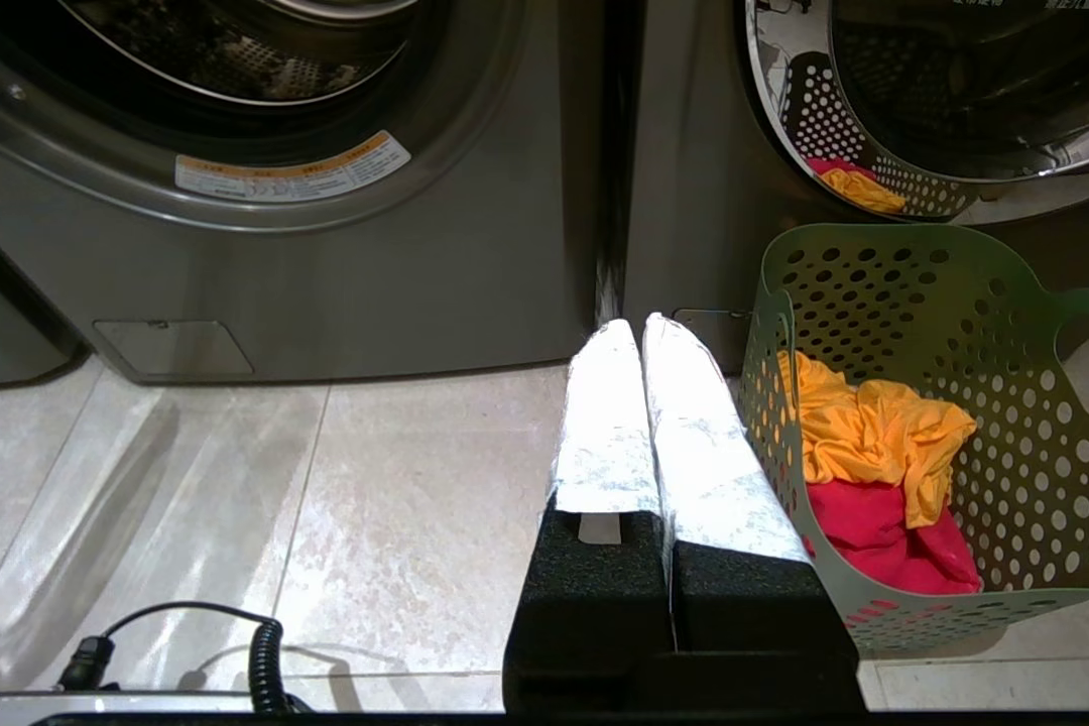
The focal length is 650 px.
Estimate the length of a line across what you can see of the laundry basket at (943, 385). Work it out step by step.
Real size ≈ 39.0 cm
Edge pixels: (898, 226), (1012, 621)
Apparent size = √((1012 - 898)² + (621 - 226)²) = 411 px
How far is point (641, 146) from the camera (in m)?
0.653
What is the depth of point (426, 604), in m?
0.741
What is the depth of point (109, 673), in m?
0.686
